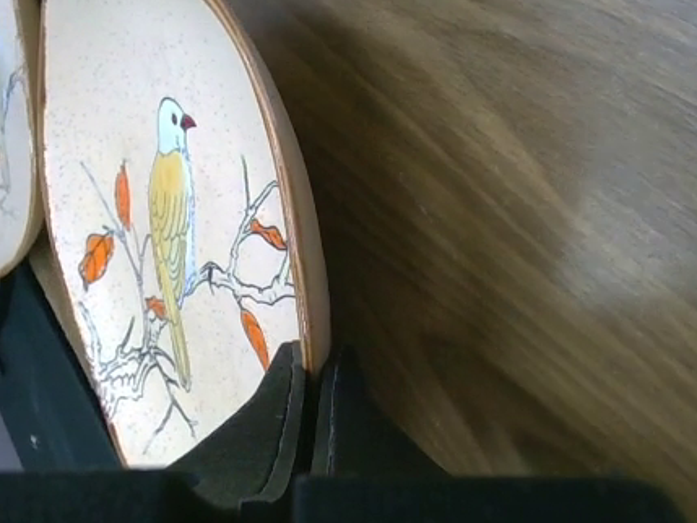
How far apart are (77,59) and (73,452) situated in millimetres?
240

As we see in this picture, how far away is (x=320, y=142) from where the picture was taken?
7.58 inches

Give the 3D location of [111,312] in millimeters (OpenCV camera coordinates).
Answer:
(-95, 21, 255)

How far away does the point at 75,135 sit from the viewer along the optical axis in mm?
240

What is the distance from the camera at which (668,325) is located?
126mm

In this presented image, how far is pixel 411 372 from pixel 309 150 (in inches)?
2.92

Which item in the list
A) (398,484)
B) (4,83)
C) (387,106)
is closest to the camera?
(398,484)

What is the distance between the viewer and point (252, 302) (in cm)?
17.4

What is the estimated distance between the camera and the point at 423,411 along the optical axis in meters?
0.174

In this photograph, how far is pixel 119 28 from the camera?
0.625ft

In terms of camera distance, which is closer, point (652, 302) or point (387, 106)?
point (652, 302)

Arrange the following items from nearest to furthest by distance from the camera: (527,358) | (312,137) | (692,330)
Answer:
(692,330) < (527,358) < (312,137)

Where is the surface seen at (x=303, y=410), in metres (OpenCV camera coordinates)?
(-0.007, 0.024, 0.103)

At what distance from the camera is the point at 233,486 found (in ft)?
0.230

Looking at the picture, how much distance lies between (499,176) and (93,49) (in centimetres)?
14.0

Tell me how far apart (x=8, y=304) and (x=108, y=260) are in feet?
0.716

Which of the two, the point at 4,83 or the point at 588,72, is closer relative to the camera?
the point at 588,72

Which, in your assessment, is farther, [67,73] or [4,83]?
[4,83]

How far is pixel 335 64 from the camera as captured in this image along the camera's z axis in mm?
185

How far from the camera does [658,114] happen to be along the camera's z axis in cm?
12.4

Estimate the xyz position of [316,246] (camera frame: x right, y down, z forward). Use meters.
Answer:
(-0.007, -0.003, 0.135)

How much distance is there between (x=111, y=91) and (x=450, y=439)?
15.4cm

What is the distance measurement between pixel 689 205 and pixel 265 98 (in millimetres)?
87
